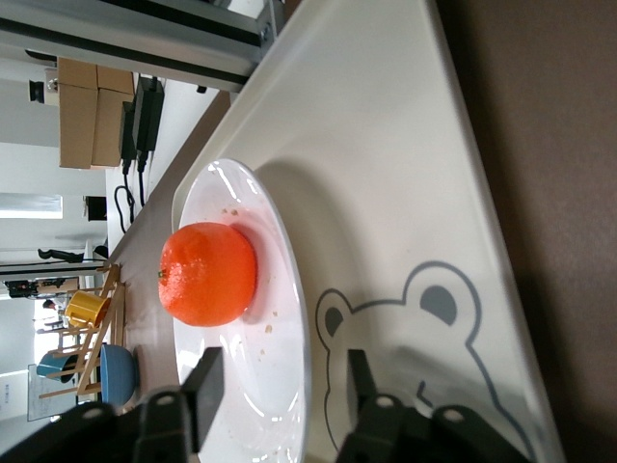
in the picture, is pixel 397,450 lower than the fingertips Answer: Yes.
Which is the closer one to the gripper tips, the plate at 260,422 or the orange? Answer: The orange.
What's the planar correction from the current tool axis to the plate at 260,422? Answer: Left 2.4 cm and down 8.8 cm.
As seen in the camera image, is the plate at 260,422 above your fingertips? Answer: No.
